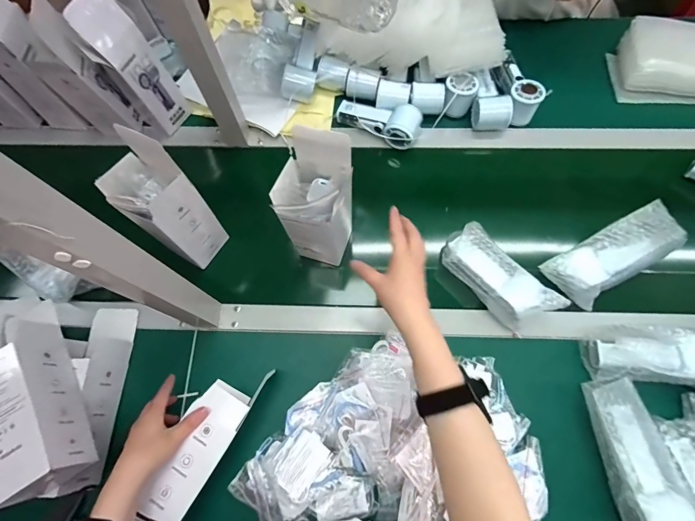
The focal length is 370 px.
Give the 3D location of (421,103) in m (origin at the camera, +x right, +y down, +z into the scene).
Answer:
(0.133, -0.281, 0.661)

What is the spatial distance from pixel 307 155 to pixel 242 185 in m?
0.491

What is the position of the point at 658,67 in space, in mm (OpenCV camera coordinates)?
(560, -349, 663)

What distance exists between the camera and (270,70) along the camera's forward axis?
0.677 meters

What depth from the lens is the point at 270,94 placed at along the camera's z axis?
0.682 m

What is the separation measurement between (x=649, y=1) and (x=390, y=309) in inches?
75.48

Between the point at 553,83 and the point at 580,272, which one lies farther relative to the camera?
the point at 553,83

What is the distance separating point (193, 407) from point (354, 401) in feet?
0.682

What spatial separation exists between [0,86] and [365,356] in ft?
2.569

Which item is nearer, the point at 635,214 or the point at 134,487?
the point at 134,487

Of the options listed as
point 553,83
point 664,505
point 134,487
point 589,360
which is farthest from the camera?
point 553,83

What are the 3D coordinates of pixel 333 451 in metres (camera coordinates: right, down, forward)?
(-0.019, 0.262, 0.504)

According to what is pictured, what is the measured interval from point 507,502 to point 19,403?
0.509 meters

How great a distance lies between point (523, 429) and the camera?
0.508m

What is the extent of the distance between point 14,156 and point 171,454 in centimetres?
62.2

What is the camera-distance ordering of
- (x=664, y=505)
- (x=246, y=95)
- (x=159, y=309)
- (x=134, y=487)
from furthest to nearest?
(x=246, y=95) → (x=159, y=309) → (x=664, y=505) → (x=134, y=487)

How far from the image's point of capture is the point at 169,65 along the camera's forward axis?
2.428 feet

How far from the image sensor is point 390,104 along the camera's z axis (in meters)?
0.670

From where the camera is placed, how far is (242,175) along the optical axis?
89.0 centimetres

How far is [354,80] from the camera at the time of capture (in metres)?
0.662

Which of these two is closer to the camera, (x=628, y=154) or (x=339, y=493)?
(x=339, y=493)

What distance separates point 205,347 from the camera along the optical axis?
0.570m

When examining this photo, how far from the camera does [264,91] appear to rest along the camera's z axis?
2.229 feet
